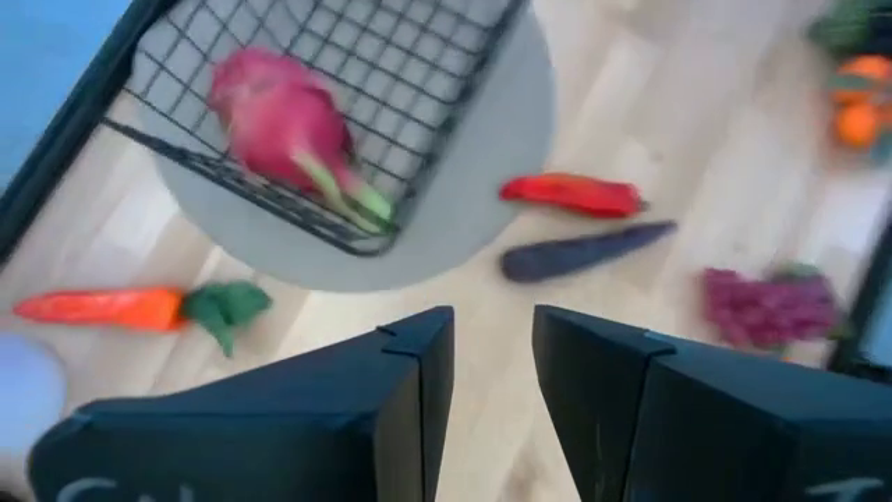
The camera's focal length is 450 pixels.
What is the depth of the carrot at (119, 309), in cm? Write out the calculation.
Real size ≈ 13.8 cm
Opposite edges: (14, 309), (179, 309)
Apparent size = 179 - 14 = 165 px
Distance from the camera = focal length · real size / apparent size = 450 · 13.8 / 165 = 37.6 cm
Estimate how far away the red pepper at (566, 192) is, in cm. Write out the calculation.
Real size ≈ 12.9 cm
Opposite edges: (509, 182), (644, 206)
Apparent size = √((644 - 509)² + (206 - 182)²) = 137 px
Distance from the camera = focal length · real size / apparent size = 450 · 12.9 / 137 = 42.4 cm
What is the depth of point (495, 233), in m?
0.427
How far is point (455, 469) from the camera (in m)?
0.402
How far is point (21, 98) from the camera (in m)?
0.385
